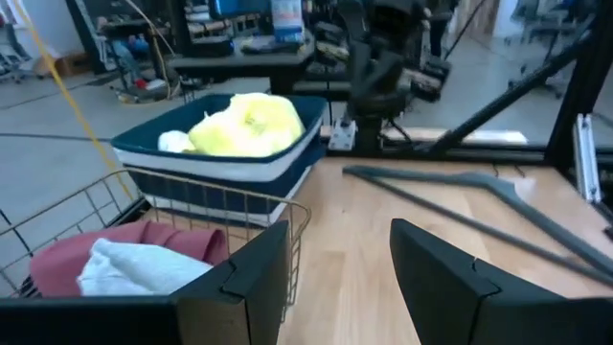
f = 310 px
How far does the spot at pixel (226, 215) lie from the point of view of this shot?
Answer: Somewhere near 17.9 inches.
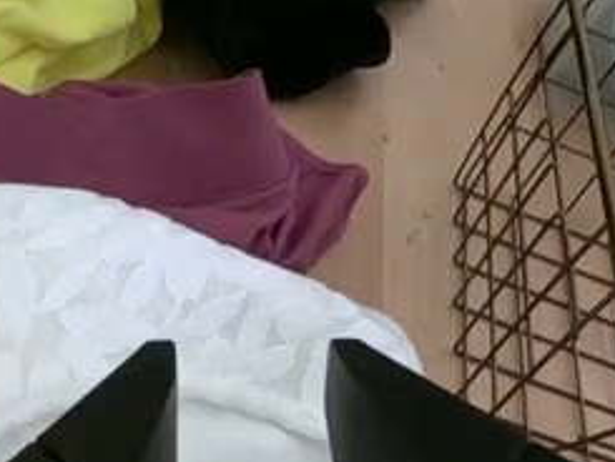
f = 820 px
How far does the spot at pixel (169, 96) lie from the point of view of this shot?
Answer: Somewhere near 11.6 inches.
